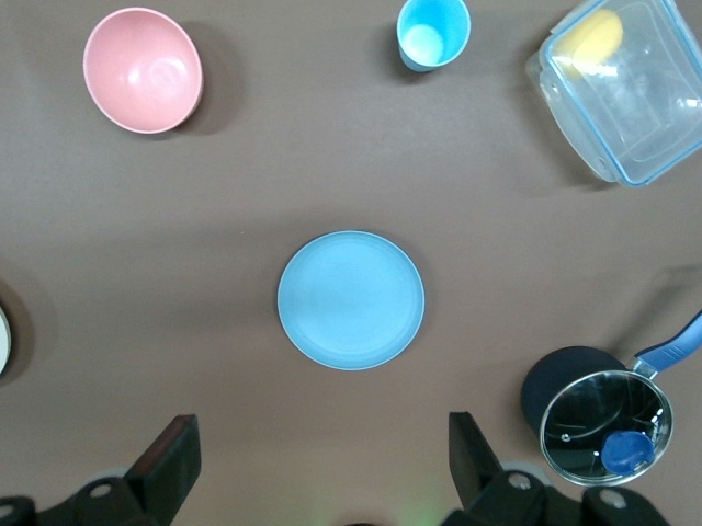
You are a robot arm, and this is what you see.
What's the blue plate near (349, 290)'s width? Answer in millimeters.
206
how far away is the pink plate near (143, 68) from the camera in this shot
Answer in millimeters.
537
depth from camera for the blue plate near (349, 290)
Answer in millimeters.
606
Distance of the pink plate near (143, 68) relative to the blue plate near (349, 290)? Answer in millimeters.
396
